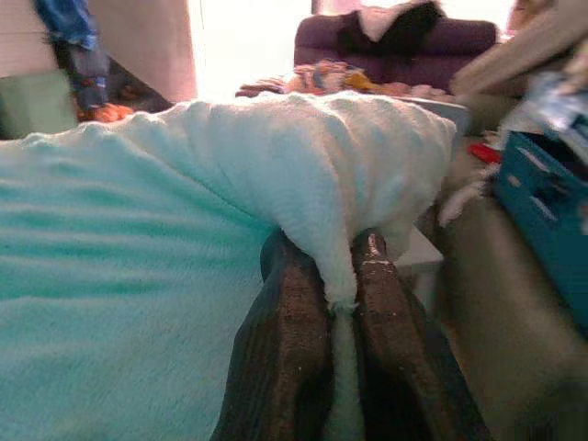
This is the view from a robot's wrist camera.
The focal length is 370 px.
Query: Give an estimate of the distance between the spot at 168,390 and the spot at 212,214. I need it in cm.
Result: Just about 5.0 cm.
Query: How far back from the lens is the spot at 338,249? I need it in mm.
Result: Somewhere near 72 mm.
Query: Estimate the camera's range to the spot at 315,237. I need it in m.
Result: Roughly 0.074 m.
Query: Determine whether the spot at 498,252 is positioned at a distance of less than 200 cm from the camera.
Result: yes
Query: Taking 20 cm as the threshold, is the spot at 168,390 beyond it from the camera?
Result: no
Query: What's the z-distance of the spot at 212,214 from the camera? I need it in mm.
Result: I'd say 113 mm.
